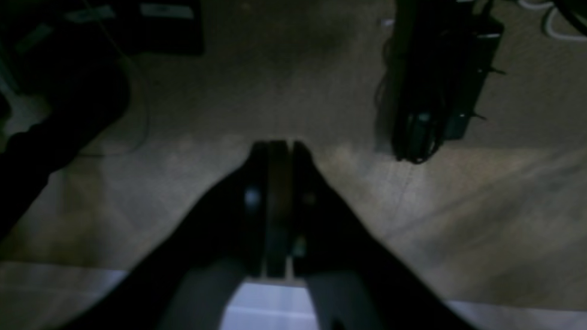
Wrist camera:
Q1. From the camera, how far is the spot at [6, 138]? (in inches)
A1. 30.2 in.

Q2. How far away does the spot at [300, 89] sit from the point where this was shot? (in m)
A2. 0.654 m.

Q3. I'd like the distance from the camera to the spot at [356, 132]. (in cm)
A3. 70.5 cm.

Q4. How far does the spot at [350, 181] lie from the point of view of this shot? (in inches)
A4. 31.0 in.

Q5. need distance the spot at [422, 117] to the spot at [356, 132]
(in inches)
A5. 5.3 in.

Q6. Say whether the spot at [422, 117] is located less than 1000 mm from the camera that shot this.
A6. Yes.

